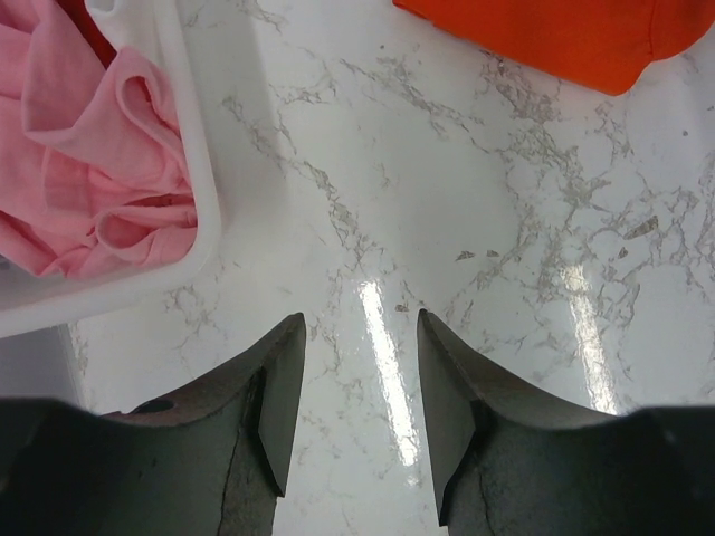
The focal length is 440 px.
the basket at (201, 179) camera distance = 24.6 centimeters
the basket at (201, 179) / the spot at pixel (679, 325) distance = 33.8 centimeters
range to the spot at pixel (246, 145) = 34.9 centimeters
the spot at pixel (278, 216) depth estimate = 34.9 centimeters
